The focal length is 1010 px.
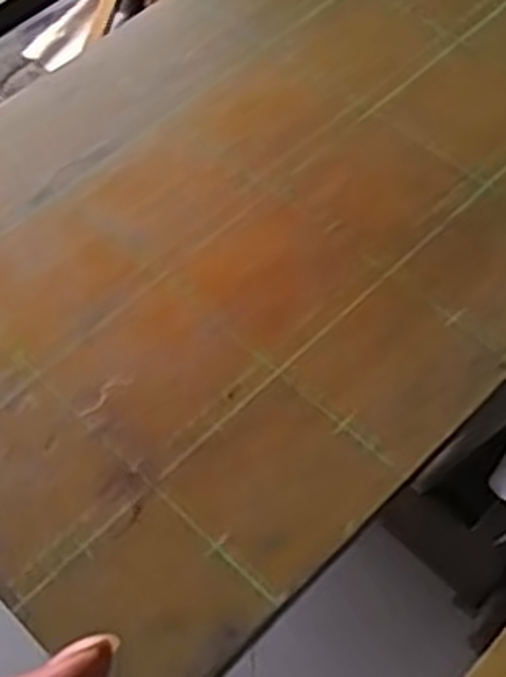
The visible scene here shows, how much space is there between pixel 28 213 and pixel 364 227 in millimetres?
228

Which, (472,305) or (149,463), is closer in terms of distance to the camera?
(149,463)

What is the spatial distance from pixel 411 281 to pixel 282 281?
0.083 metres

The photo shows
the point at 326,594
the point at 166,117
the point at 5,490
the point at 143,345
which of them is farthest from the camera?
the point at 326,594

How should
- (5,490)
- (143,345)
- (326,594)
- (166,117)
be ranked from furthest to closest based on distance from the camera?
1. (326,594)
2. (166,117)
3. (143,345)
4. (5,490)

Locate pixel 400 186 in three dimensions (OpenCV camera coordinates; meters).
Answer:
(0.101, -0.104, 0.692)

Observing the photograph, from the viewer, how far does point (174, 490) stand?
1.864ft

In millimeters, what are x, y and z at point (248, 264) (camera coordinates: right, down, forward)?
(-3, -48, 660)

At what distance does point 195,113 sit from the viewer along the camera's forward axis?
0.737 metres

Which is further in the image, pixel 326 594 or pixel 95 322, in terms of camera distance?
pixel 326 594

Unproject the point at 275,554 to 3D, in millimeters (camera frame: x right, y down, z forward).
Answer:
(12, 116, 545)

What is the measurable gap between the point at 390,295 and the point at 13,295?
0.793 feet

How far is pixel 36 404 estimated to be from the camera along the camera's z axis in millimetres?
601

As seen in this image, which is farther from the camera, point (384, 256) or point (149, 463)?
point (384, 256)

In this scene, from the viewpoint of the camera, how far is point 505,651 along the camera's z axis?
506 mm

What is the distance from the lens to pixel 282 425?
584 millimetres

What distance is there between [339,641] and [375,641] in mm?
48

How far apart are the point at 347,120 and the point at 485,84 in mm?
116

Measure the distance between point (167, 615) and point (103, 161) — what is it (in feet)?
1.083

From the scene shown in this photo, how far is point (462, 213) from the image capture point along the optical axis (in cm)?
68.2

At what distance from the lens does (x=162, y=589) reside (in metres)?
0.538

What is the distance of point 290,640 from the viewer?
1368 mm

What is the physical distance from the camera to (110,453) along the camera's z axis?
582mm
